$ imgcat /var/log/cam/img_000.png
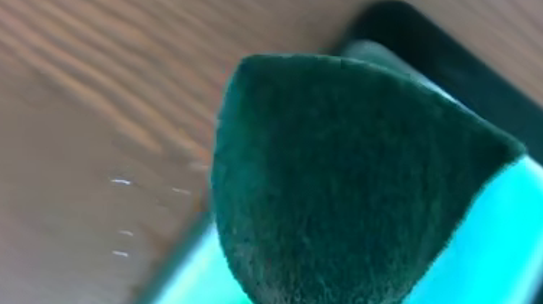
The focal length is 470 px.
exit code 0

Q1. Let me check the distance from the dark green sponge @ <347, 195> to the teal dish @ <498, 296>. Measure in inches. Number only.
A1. 8.6

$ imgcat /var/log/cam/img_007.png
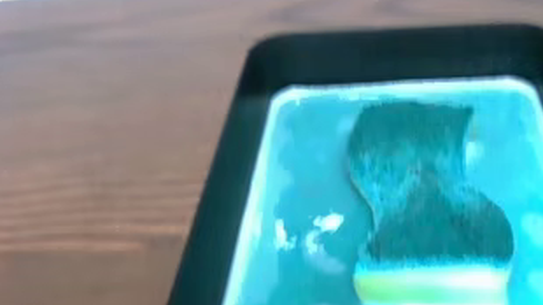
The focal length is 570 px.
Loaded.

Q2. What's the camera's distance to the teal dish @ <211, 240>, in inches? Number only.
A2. 10.5

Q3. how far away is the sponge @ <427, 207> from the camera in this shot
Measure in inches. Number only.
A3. 9.5

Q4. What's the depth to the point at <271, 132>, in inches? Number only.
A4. 13.8

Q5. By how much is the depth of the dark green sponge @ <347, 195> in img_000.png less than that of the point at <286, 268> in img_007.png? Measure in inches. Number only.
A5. 7.1

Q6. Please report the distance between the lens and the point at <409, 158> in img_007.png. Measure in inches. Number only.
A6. 10.5

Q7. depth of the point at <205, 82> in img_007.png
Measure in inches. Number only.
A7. 16.4

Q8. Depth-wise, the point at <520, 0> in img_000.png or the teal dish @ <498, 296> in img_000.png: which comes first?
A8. teal dish @ <498, 296> in img_000.png

